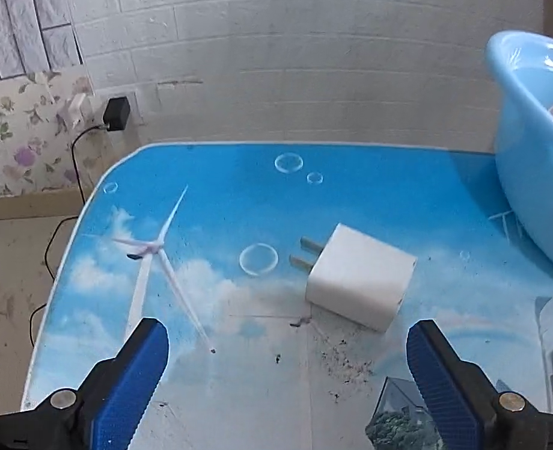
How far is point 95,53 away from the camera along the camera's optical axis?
23.35 inches

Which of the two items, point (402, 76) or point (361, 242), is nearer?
point (361, 242)

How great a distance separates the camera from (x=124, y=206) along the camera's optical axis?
0.231 metres

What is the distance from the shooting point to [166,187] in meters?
0.241

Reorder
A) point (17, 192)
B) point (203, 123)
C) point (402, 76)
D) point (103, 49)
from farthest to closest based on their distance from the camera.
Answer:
point (17, 192) → point (203, 123) → point (402, 76) → point (103, 49)

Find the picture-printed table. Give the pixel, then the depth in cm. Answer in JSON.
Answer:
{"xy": [260, 431], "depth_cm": 14.4}

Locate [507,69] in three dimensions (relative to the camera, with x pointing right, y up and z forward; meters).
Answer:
(0.130, 0.088, 0.165)

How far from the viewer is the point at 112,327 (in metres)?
0.176

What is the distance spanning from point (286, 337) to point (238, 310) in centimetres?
2.8

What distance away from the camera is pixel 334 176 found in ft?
0.809

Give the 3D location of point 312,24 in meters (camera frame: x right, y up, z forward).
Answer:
(0.063, 0.358, 0.590)

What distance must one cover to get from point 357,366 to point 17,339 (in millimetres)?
890

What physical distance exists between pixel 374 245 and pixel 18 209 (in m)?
1.078

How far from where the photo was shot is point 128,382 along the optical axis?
0.083 meters

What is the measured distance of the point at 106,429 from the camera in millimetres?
67

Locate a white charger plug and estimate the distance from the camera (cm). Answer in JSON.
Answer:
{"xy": [362, 278], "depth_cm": 16.6}

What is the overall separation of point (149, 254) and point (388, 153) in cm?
18.1

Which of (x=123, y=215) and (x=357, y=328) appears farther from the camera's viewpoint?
(x=123, y=215)

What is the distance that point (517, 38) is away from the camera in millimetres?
219
